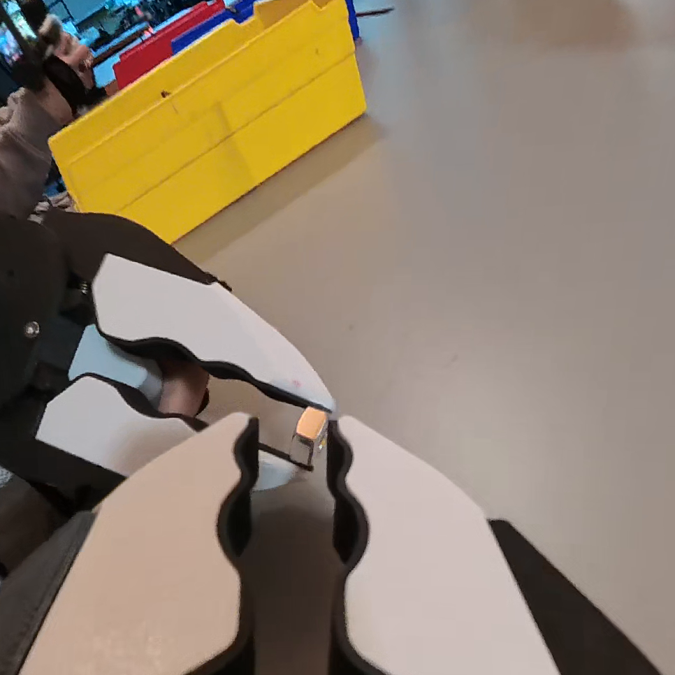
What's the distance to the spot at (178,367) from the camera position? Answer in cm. 23.1
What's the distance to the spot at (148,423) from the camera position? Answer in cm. 17.3
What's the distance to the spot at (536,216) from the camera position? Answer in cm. 33.5
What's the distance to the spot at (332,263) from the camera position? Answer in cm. 39.0
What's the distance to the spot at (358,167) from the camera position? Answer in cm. 50.4
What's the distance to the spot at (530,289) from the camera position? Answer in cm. 28.7
